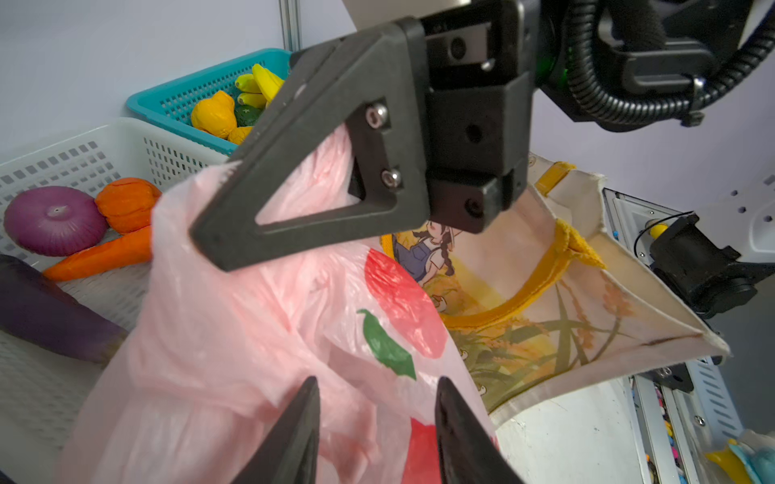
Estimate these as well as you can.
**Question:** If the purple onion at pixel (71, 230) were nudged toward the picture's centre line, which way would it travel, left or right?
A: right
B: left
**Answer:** A

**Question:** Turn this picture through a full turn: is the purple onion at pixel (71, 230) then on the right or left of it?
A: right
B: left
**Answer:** B

